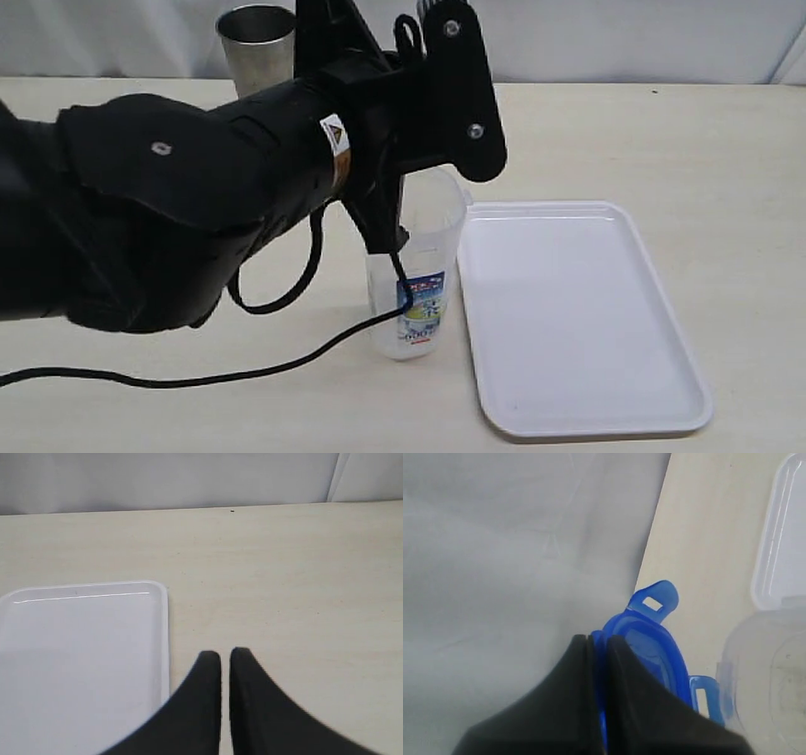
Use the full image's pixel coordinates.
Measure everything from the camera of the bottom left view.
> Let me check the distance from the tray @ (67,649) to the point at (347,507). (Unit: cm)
56.9cm.
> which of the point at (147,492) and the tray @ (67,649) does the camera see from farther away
The point at (147,492).
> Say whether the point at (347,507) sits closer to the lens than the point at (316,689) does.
No.
